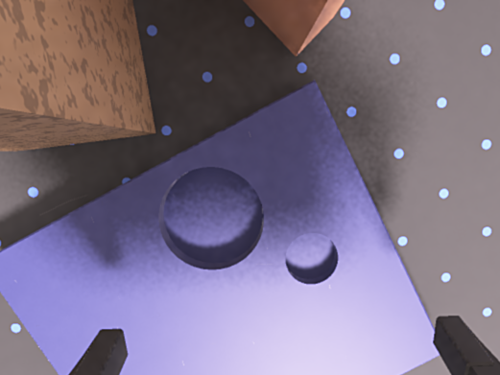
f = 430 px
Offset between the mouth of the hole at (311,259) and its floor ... 6 millimeters
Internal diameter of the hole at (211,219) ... 31 millimeters
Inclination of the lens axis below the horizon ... 85°
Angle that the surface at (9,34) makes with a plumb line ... 0°
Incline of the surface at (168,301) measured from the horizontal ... 0°
